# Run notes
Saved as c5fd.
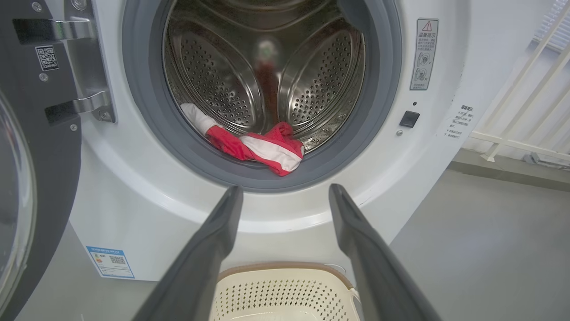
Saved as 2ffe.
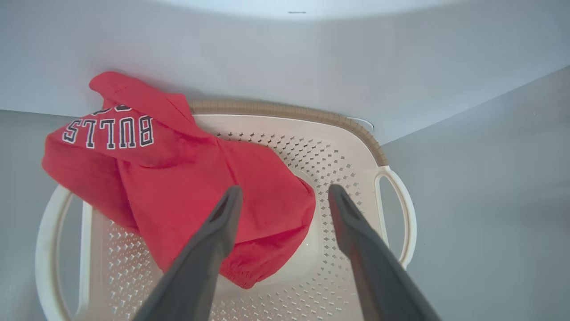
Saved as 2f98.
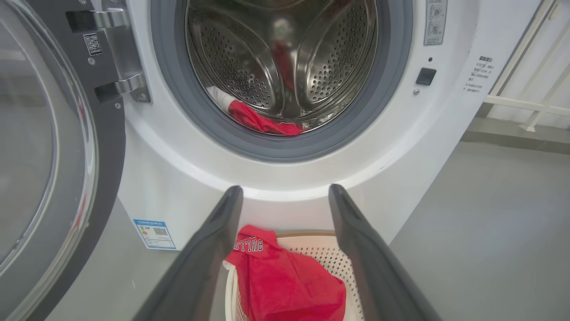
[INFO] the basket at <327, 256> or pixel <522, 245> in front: The basket at <327, 256>
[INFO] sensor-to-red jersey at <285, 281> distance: 15.5in
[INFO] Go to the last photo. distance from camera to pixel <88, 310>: 16.7in
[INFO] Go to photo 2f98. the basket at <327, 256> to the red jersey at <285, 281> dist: 5.7in
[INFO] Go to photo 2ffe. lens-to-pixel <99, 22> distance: 5.2in
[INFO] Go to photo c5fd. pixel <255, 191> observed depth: 14.6in
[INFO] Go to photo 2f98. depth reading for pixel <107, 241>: 21.5in
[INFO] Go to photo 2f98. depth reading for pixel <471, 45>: 10.3in
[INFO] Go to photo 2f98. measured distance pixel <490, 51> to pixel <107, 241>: 33.4in
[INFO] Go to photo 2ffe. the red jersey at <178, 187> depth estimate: 8.3in
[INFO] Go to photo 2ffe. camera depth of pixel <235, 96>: 8.5in
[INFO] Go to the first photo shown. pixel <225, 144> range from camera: 15.1in
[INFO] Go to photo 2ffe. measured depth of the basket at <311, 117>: 9.4in
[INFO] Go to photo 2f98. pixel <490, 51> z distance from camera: 10.4in
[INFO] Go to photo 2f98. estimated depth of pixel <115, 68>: 10.4in
